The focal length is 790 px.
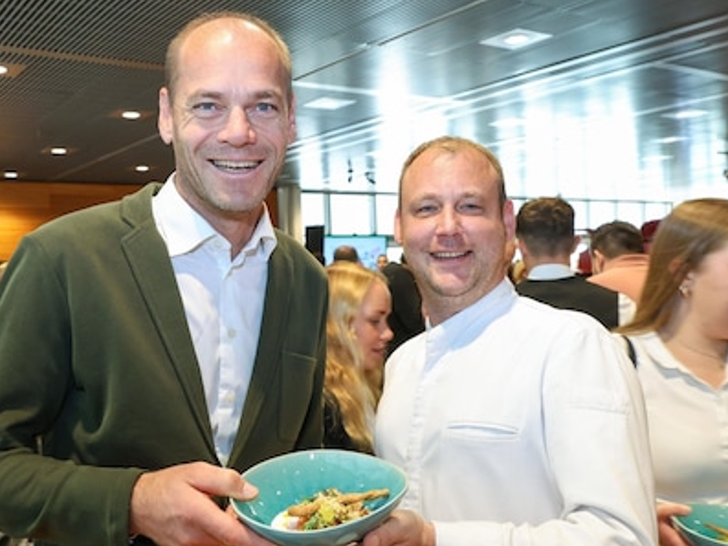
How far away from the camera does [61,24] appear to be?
179 inches

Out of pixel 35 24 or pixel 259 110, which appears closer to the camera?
pixel 259 110

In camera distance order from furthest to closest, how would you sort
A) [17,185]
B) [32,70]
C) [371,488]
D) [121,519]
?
[17,185]
[32,70]
[371,488]
[121,519]

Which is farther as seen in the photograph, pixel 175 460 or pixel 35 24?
pixel 35 24

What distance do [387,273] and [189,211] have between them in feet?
12.1

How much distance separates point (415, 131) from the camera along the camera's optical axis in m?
8.64

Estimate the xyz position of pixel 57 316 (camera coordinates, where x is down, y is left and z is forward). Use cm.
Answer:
(6, 45, 114)

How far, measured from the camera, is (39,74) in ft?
18.4

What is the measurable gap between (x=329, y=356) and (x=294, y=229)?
10.8 metres

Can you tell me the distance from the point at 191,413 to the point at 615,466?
0.62m

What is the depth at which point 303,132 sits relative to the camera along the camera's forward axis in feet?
28.4

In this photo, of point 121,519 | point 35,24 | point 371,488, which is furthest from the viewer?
point 35,24

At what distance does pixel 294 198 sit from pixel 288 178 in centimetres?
98

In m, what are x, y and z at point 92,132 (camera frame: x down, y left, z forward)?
(-1.42, 2.75, 7.89)

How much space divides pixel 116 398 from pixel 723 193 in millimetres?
17200

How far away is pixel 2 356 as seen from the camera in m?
1.10

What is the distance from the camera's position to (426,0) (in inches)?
179

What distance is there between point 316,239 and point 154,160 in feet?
15.4

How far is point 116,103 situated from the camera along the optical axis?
6.63m

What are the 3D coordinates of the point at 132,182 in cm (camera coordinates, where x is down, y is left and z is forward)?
(-138, 351, 1185)

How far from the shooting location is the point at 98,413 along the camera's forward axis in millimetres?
1162

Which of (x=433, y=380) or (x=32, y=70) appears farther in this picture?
(x=32, y=70)

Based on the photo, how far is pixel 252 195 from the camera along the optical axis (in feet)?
4.16
